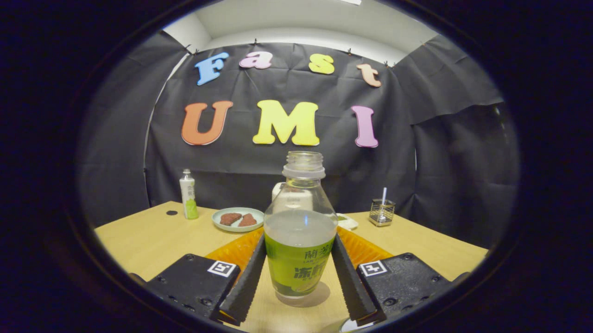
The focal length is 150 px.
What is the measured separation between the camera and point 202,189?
0.63m

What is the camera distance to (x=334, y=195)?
0.74 metres

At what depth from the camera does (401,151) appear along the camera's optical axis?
80.9cm

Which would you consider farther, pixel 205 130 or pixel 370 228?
pixel 205 130

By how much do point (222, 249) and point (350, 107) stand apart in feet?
3.06

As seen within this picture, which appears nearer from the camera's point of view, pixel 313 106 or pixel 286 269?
pixel 286 269

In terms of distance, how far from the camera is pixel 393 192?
0.79 m

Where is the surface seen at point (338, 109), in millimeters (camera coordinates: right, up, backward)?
(217, 396, -779)

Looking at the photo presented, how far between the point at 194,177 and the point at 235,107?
48.0 centimetres

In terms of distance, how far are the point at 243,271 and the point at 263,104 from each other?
32.66 inches

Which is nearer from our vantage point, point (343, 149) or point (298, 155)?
point (298, 155)

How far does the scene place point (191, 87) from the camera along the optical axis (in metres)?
0.62

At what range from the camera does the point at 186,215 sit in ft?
1.34

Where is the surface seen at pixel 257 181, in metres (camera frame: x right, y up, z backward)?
(-0.203, -0.067, -0.680)

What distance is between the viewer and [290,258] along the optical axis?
96 millimetres

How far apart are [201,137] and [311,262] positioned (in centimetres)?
81.2

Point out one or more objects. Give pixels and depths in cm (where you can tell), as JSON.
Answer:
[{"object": "plate", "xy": [237, 219], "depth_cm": 49.2}, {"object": "bottle", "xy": [300, 240], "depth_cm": 9.5}, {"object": "orange ridged mat", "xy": [371, 250], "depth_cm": 8.8}, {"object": "white cup-like vessel", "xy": [292, 196], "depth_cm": 11.0}, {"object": "tabletop", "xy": [148, 240]}, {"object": "wire holder", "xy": [381, 212]}]

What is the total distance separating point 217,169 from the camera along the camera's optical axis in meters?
0.65
